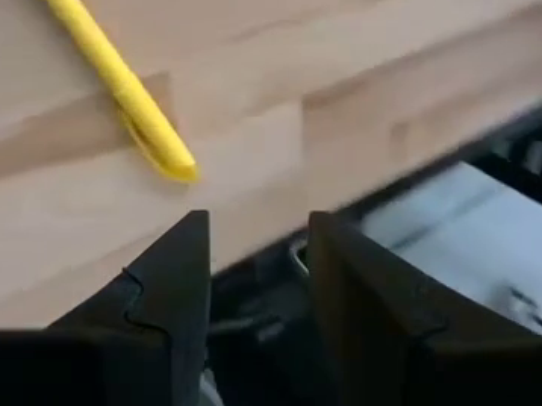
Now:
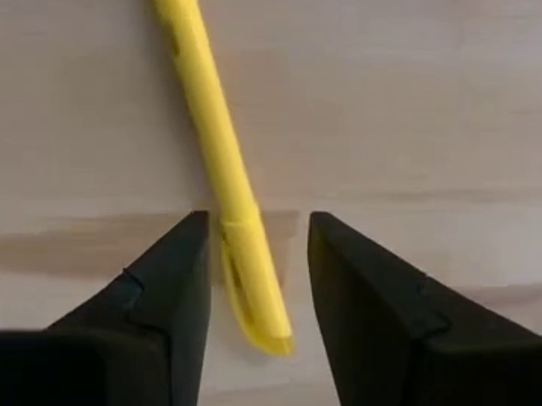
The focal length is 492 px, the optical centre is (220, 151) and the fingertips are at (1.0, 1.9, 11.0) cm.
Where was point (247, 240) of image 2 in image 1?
[136, 101]
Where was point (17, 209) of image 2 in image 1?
out of view
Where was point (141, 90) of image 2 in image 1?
[14, 15]
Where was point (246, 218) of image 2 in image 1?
[129, 85]
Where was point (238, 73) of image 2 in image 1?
out of view
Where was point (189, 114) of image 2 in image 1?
[58, 22]
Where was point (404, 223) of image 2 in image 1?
[250, 57]
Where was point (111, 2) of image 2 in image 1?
out of view
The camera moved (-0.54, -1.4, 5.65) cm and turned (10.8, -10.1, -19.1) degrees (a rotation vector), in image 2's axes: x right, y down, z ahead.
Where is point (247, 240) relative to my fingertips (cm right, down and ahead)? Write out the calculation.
In image 1: (136, 101)
Lens distortion: small
With the camera's turn undone = (136, 101) rotated by (-10.8, 10.1, 19.1) degrees = (228, 183)
Disparity in y = 183 − 240 = -57 px
Pixels from centre = 183 − 151 = 32 px
Depth = (focal length × move down − pixels from centre × move ahead) ÷ disparity = (492 × (-1.4) − 32 × 5.65) ÷ (-57) = (-688.8 − 180.8) ÷ (-57) = -869.6 ÷ (-57) = 15.3 cm
Right of the camera = (x − centre x) × depth ÷ focal length = (247 − 220) × 15.3 ÷ 492 = 0.8 cm
Down from the camera = (y − centre y) × depth ÷ focal length = (240 − 151) × 15.3 ÷ 492 = 2.8 cm
From the fingertips = (right, down, depth) − fingertips = (0.8, 2.8, 15.3) − (1.0, 1.9, 11.0) = (-0.2, 0.9, 4.3) cm
Between the fingers? no
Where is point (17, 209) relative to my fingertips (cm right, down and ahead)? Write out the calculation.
In image 1: out of view, so can't triangulate
Depth by eye ≈ 14.3 cm
Right of the camera = (x − centre x) × depth ÷ focal length = (17 − 220) × 14.3 ÷ 492 = -5.9 cm
Down from the camera = (y − centre y) × depth ÷ focal length = (209 − 151) × 14.3 ÷ 492 = 1.7 cm
From the fingertips = (right, down, depth) − fingertips = (-5.9, 1.7, 14.3) − (1.0, 1.9, 11.0) = (-6.9, -0.2, 3.3) cm
Between the fingers? no
